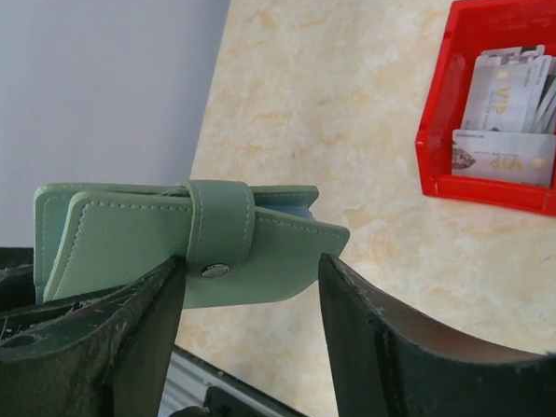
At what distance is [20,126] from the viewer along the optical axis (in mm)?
524

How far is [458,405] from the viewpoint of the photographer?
54 mm

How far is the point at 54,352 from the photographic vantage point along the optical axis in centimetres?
6.2

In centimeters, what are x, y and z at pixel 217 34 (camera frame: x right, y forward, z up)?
(-11.4, 75.3, 32.7)

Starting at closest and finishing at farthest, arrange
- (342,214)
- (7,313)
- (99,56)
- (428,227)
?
1. (7,313)
2. (428,227)
3. (342,214)
4. (99,56)

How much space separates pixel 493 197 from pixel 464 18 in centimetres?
16.8

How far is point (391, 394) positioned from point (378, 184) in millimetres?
420

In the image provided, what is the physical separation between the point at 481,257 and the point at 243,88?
0.430m

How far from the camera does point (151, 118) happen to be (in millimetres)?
669

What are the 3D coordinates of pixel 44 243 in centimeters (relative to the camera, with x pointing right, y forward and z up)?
(-7.5, 12.5, -1.1)

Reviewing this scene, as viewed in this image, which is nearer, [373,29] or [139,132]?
[373,29]

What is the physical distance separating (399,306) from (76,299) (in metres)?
0.107

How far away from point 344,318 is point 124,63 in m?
0.629

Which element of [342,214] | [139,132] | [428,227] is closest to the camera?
[428,227]

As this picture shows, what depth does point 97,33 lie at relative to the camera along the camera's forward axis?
0.586 meters

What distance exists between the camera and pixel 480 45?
1.336 ft

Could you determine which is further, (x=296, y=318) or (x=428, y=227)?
(x=296, y=318)

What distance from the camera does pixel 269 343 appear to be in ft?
1.740

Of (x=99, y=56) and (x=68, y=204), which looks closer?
(x=68, y=204)

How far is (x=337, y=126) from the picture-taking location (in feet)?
1.737

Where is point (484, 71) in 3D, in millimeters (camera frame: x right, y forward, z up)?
(204, 407, 136)

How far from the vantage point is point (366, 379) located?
9.1cm

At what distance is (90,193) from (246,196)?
0.049 m
